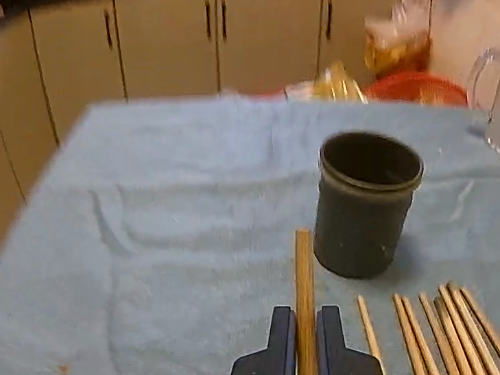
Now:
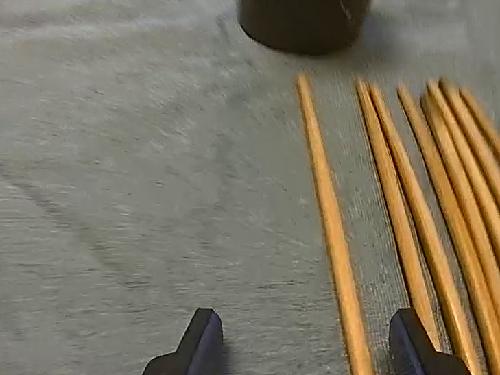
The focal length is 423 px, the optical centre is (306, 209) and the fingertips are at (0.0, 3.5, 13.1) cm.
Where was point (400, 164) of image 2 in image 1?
[422, 346]
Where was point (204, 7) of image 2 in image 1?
[287, 240]
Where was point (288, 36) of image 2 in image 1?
[348, 268]
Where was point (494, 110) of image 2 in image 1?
[483, 297]
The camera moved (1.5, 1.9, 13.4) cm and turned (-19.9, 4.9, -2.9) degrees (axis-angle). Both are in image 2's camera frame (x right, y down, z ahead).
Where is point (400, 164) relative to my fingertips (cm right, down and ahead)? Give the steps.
In image 1: (422, 346)
Lens distortion: too large to triangulate
Estimated depth ~ 18.6 cm
Right of the camera = (x - centre x) * depth / focal length = (400 - 306) * 18.6 / 423 = 4.1 cm
Down from the camera = (y - centre y) * depth / focal length = (164 - 209) * 18.6 / 423 = -2.0 cm
From the fingertips = (right, down, depth) - fingertips = (4.1, -2.0, 18.6) - (0.0, 3.5, 13.1) = (4.1, -5.5, 5.5) cm
Would the fingertips close on that exact spot? no
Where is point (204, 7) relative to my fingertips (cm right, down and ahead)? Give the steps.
In image 1: (287, 240)
Lens distortion: too large to triangulate
Estimated depth ~ 22.9 cm
Right of the camera ~ -6.2 cm
Down from the camera ~ -12.2 cm
From the fingertips = (right, down, depth) - fingertips = (-6.2, -12.2, 22.9) - (0.0, 3.5, 13.1) = (-6.2, -15.7, 9.8) cm
Would the fingertips close on that exact spot? no
